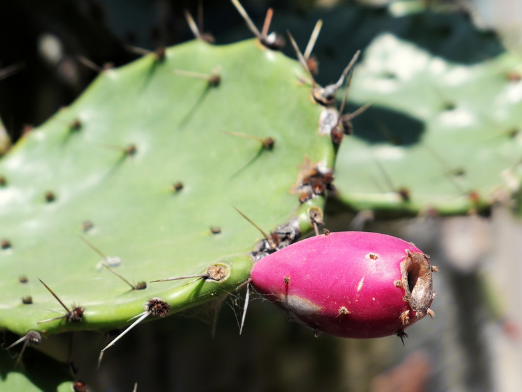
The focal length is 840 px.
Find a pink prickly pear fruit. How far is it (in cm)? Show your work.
Position in the image: (349, 283)
Endpoints: (251, 276), (433, 292)
Size in pixels = sqrt((433 - 251)**2 + (292 - 276)**2) = 183 px
Actual size ~ 5.3 cm
Distance from the camera = focal length * actual size / size in pixels = 840 * 5.3 / 183 = 24.3 cm
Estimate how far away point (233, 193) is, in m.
0.31
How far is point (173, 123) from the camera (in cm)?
34.3
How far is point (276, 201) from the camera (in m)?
0.29
